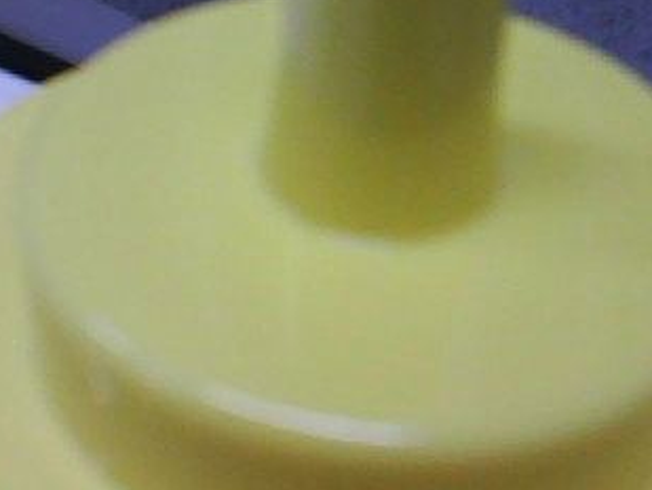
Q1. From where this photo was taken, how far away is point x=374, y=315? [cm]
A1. Roughly 5.8 cm from the viewpoint.

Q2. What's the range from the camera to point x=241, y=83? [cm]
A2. About 7.1 cm.

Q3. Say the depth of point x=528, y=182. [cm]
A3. Maybe 6.7 cm.

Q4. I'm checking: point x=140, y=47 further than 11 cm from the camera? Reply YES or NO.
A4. NO

